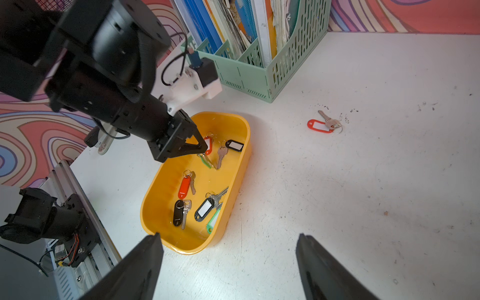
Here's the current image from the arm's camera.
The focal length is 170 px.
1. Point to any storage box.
x=161, y=205
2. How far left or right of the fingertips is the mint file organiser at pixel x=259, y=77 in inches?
2.2 inches right
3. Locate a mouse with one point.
mouse not found
